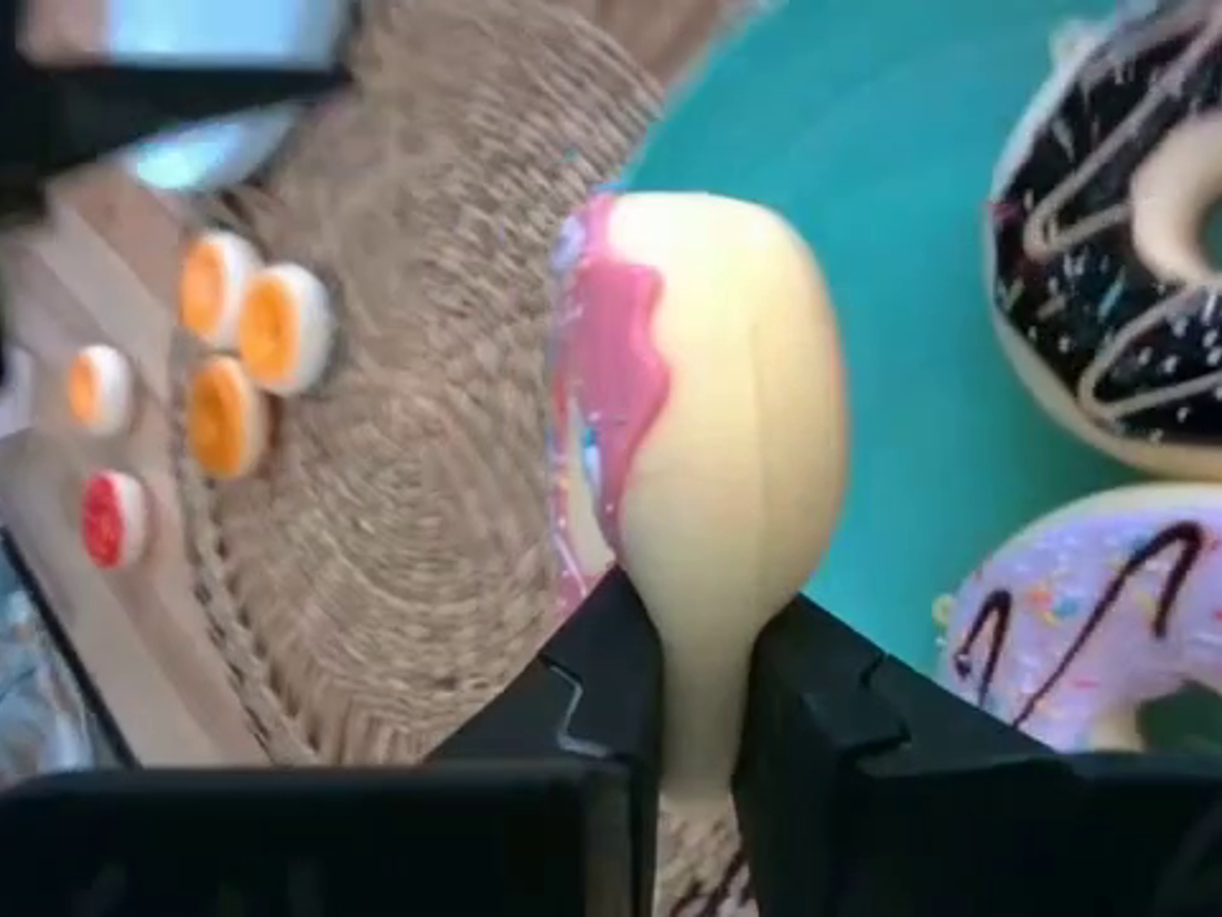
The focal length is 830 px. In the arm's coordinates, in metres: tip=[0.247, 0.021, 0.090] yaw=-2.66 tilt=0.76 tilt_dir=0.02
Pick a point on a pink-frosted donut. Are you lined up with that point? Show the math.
Pink-frosted donut: pixel (688, 436)
Where the gripper would land if lowered vertically: (939, 525)
Error right in the image ≈ 0.018 m (as if seen from straight overhead; perspective puts the point's pixel left of the landing spot)
Error up in the image ≈ 0.021 m
Image right, in the arm's axes = (cos(yaw), sin(yaw)) = (cos(-2.66), sin(-2.66)) = (-0.886, -0.463)
Image up, in the arm's axes = (-sin(yaw), cos(yaw)) = (0.463, -0.886)
Move = error right × image right + error up × image up = 0.018 × (-0.886, -0.463) + 0.021 × (0.463, -0.886) = (-0.006, -0.027) m
New position = tip + move = (0.247, 0.021) + (-0.006, -0.027) = (0.241, -0.006) m
Distance to move = √((-0.006)² + (-0.027)²) = 0.028 m
Lined up (within 0.02 m)? 0.028 ≥ 0.02, so no
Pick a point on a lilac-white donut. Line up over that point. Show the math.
Lilac-white donut: pixel (1200, 648)
Where the gripper would land if lowered vertically: (939, 525)
Error right in the image ≈ 0.050 m
Error up in the image ≈ -0.010 m
Image right, in the arm's axes = (cos(yaw), sin(yaw)) = (cos(-2.66), sin(-2.66)) = (-0.886, -0.463)
Image up, in the arm's axes = (-sin(yaw), cos(yaw)) = (0.463, -0.886)
Move = error right × image right + error up × image up = 0.050 × (-0.886, -0.463) + (-0.010) × (0.463, -0.886) = (-0.049, -0.014) m
New position = tip + move = (0.247, 0.021) + (-0.049, -0.014) = (0.198, 0.007) m
Distance to move = √((-0.049)² + (-0.014)²) = 0.051 m
Lined up before moving (within 0.02 m)? 0.051 ≥ 0.02, so no
